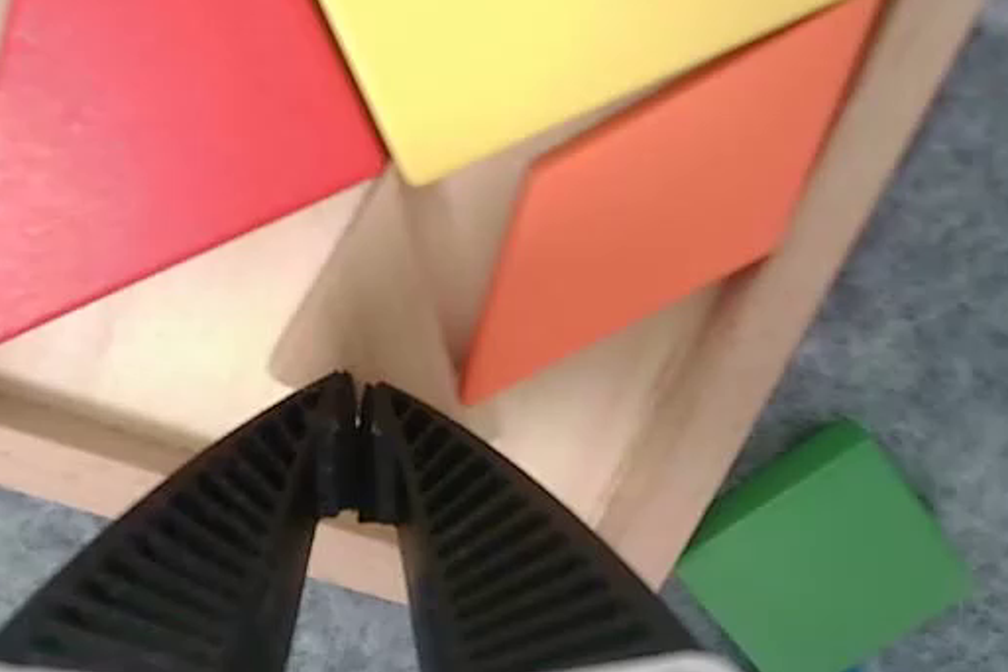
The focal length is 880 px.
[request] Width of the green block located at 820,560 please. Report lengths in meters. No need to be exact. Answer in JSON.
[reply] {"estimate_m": 0.04}
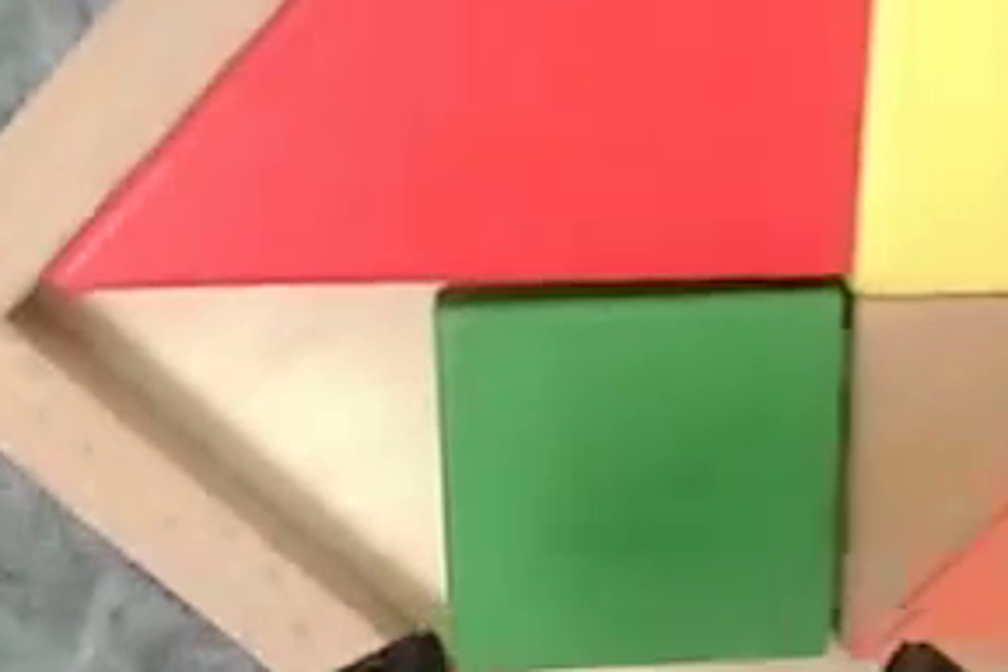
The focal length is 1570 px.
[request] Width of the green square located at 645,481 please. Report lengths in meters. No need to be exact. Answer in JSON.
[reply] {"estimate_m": 0.04}
